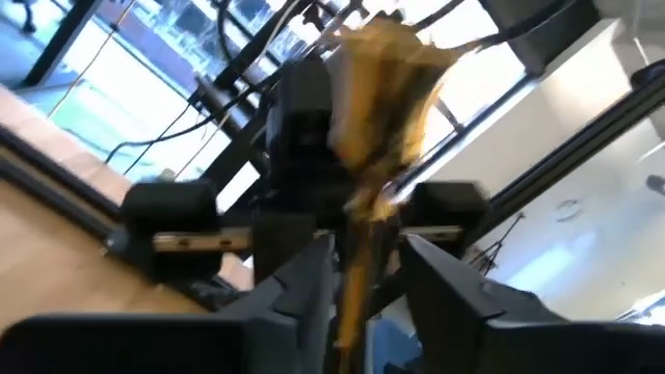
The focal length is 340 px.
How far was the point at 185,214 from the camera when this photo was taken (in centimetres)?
15.3

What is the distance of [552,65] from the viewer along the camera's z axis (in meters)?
2.930

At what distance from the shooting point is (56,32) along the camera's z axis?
1.743 m

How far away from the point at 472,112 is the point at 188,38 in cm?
273.6

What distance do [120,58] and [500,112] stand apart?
10.912ft

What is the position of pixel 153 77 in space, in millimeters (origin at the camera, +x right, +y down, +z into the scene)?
(-1582, -980, 2894)

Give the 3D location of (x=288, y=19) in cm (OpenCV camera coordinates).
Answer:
(-13.6, -49.3, 96.4)

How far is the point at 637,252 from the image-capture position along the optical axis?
2672mm

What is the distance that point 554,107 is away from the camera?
9.464 ft

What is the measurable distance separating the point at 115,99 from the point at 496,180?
312.9cm

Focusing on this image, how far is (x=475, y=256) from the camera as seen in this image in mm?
3615

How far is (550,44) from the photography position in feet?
9.638

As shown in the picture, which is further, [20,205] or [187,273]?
[20,205]

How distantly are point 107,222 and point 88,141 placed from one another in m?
1.621

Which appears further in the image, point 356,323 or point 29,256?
point 29,256

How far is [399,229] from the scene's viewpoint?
6.78 inches

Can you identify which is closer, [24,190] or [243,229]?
[243,229]
